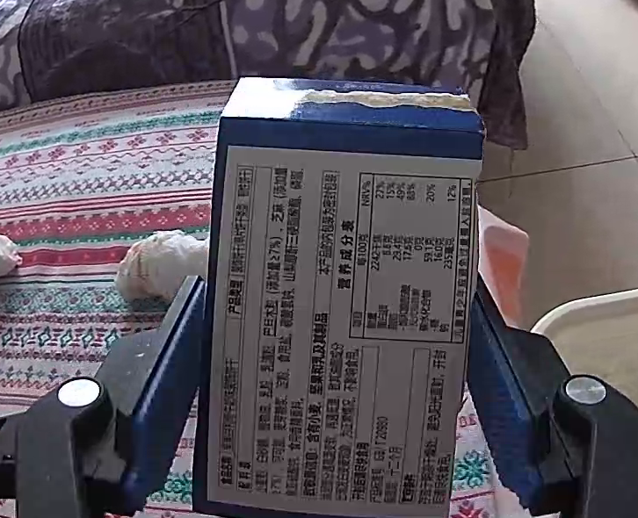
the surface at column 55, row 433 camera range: 7 cm
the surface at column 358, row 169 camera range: 11 cm
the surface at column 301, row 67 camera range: 52 cm
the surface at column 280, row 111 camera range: 11 cm
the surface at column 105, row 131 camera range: 46 cm
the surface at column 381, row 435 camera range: 11 cm
